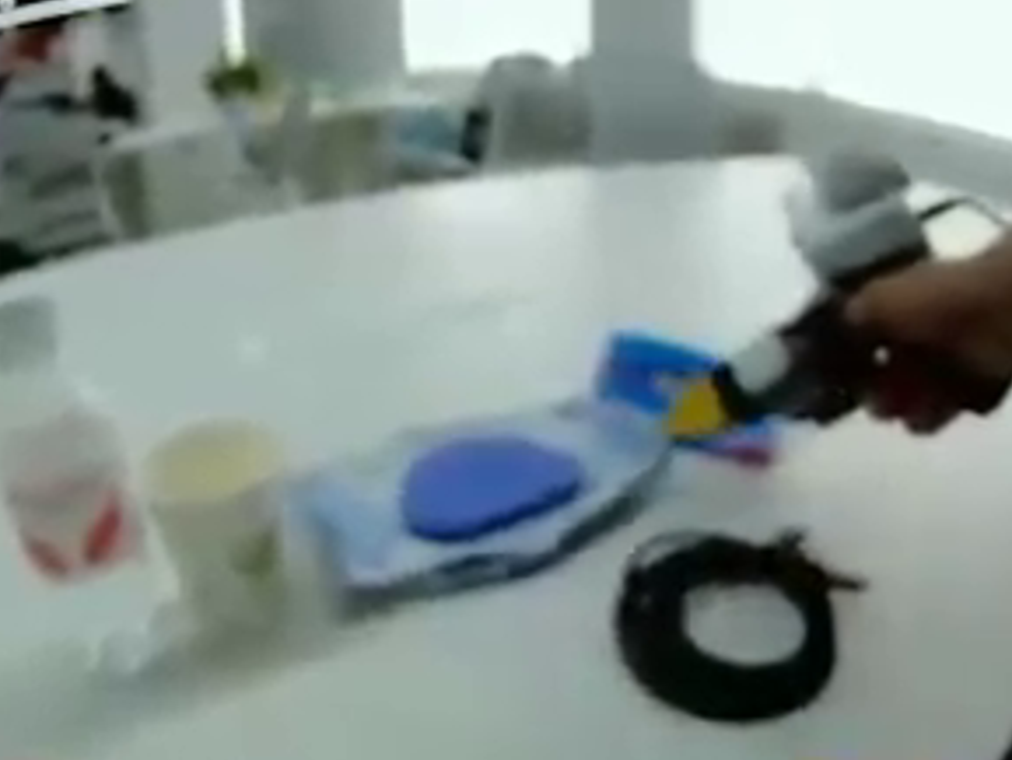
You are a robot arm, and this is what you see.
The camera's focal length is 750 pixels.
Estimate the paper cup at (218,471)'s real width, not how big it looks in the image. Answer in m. Roughly 0.056 metres.
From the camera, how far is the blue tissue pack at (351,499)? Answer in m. Roughly 0.406 metres.
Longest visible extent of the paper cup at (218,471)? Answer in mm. Roughly 95 millimetres.
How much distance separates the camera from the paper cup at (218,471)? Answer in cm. Roughly 31.4 centimetres.
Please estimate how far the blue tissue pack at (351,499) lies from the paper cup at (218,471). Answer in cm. Roughly 10.5 centimetres.
